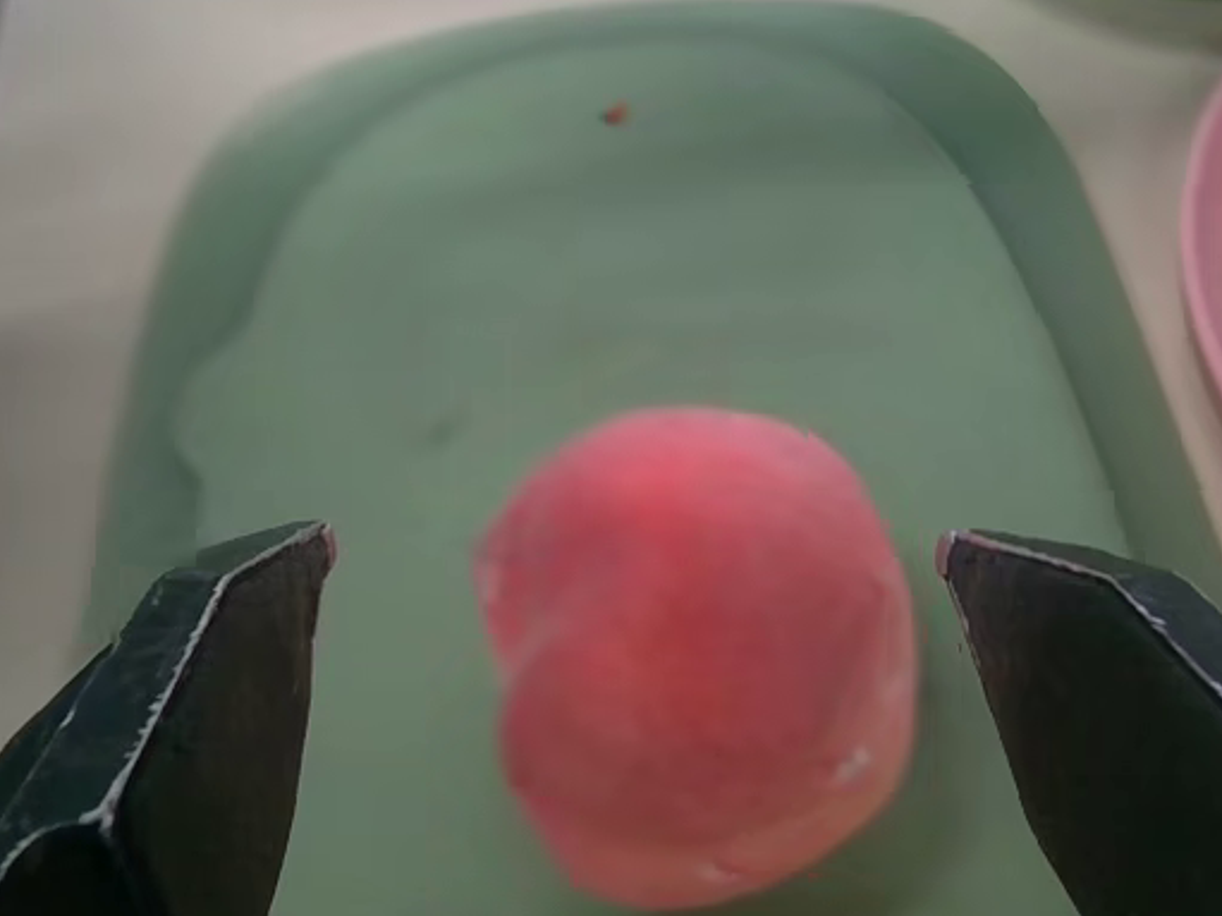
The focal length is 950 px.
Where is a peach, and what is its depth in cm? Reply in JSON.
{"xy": [701, 642], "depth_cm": 11.2}
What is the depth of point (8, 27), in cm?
27.4
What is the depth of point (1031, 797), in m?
0.09
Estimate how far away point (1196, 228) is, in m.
0.17
